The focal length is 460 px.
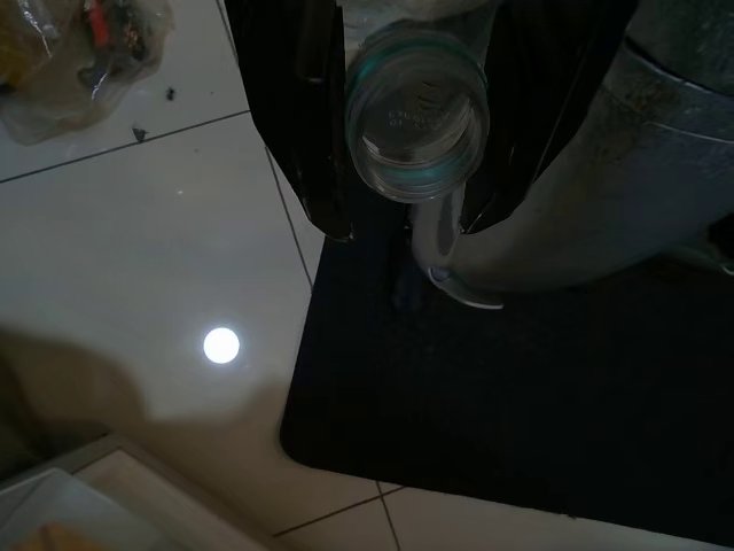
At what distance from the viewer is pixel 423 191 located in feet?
0.321

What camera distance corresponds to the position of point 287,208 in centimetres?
64.8

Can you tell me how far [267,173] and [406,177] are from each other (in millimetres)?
590

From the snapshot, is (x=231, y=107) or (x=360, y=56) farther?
(x=231, y=107)

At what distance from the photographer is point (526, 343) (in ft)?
2.186

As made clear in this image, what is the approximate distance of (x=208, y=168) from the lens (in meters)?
0.647

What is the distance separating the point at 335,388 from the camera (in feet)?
2.111

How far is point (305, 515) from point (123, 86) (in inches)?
25.79

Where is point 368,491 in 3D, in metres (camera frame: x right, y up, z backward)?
(0.001, -0.293, -0.641)

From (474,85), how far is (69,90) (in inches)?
27.93

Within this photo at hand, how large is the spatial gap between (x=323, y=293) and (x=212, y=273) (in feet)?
0.520

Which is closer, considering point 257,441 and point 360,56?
point 360,56

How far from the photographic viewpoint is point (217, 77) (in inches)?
25.71

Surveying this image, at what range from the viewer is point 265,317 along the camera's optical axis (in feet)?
2.100

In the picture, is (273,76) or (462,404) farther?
(462,404)

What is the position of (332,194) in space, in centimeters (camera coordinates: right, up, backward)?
(-0.7, 1.8, -9.0)

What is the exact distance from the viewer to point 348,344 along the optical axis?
647mm

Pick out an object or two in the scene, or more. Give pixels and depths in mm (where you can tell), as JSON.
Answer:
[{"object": "black mat", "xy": [516, 402], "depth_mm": 662}, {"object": "clear bottle", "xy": [419, 115]}]
